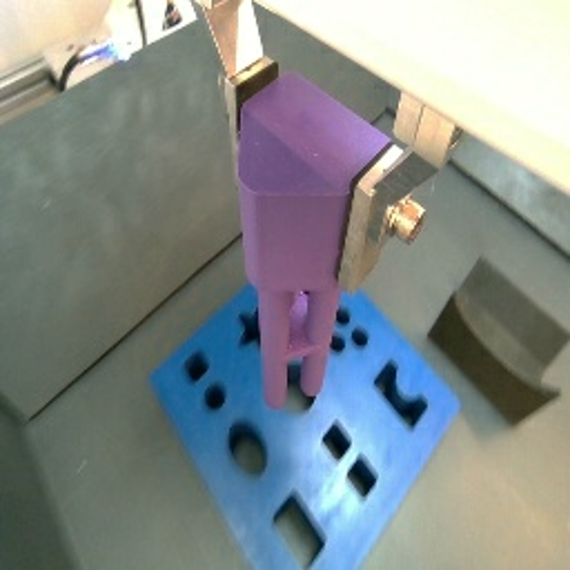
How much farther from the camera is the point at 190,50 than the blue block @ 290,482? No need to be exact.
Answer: approx. 0.11 m
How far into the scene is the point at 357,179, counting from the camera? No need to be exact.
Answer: approx. 0.13 m
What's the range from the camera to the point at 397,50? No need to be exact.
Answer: approx. 0.07 m
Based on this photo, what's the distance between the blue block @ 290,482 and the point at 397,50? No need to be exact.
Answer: approx. 0.29 m
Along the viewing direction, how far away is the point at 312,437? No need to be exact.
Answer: approx. 0.32 m
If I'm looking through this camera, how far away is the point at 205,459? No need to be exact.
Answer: approx. 0.31 m
